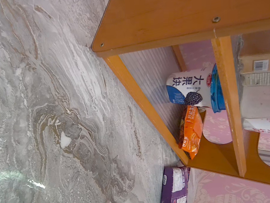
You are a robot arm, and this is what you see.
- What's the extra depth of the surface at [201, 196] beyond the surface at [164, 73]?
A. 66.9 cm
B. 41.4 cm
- B
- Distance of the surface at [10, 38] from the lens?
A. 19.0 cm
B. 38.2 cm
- A
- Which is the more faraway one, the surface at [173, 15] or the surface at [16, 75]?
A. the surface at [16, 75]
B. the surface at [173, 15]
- B
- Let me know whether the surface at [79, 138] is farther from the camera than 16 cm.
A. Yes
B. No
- A
